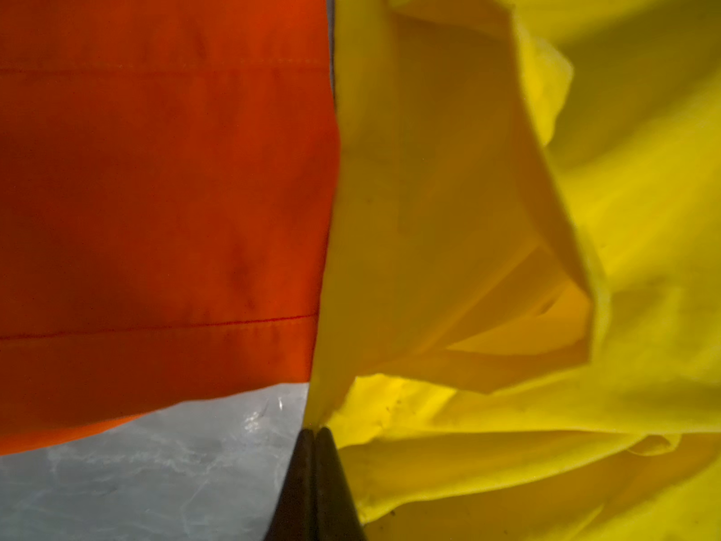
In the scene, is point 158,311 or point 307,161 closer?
point 158,311

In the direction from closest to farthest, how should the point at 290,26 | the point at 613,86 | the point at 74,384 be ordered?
the point at 74,384 → the point at 290,26 → the point at 613,86

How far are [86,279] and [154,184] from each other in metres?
0.032

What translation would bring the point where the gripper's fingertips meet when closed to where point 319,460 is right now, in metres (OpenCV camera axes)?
(0.005, -0.008, -0.020)

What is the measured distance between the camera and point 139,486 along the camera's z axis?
12.2 centimetres

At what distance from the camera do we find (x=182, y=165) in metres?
0.088

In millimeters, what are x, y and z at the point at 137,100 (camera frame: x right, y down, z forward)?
(-68, -49, 83)

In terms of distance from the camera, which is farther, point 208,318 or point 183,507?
point 183,507

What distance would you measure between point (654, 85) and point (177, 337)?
0.598ft

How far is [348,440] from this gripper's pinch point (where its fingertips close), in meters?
0.037

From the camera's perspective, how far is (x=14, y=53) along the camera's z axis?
7.1cm

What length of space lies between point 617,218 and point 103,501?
0.245 m

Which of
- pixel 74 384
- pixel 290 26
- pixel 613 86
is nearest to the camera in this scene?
pixel 74 384

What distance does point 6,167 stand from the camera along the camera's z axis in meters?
0.070

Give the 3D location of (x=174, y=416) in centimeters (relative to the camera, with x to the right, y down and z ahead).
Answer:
(-8.2, 6.0, 12.2)

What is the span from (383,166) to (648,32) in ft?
0.338

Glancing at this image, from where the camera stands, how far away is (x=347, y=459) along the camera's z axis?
12.1 cm

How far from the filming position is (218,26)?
0.087m

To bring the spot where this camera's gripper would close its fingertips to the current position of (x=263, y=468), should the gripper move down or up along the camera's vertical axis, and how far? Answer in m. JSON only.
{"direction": "down", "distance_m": 0.038}

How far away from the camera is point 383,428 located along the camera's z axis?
0.138 m

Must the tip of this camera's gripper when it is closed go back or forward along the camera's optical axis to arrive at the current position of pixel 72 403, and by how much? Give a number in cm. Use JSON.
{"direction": "back", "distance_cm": 1.9}

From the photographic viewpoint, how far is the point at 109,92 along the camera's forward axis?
0.264ft

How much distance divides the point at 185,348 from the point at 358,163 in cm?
8.2

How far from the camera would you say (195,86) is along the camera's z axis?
0.089 meters

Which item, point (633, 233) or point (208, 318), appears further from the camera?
point (633, 233)

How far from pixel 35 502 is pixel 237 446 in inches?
3.46

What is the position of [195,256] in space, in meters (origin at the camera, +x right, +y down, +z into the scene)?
(-0.051, -0.004, 0.086)
